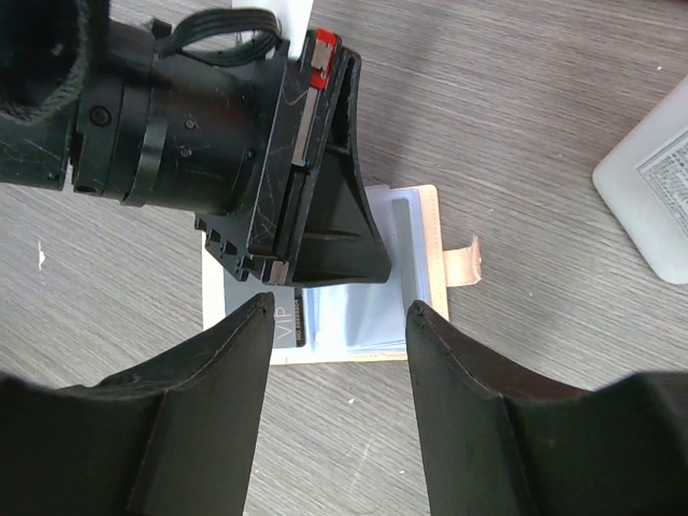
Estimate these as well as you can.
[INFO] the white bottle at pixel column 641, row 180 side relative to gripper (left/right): Right.
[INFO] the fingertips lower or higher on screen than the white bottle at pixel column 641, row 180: Lower.
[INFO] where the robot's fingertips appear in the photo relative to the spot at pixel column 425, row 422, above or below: Above.
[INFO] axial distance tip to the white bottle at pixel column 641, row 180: 64 mm.
